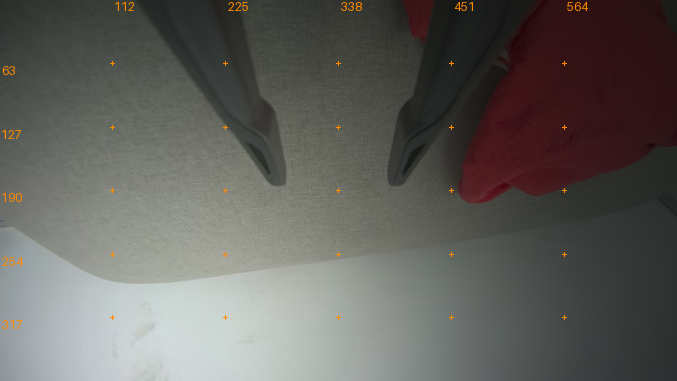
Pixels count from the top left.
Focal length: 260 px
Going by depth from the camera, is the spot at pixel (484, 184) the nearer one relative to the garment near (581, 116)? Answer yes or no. no
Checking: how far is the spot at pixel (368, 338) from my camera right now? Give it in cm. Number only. 49.0
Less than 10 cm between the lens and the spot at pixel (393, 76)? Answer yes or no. no
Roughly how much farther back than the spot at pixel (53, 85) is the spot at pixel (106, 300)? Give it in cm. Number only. 35.7
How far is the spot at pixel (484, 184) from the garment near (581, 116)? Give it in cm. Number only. 8.0
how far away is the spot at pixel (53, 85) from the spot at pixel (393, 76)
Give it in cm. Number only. 22.7
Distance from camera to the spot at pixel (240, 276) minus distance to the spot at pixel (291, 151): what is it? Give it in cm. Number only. 33.3
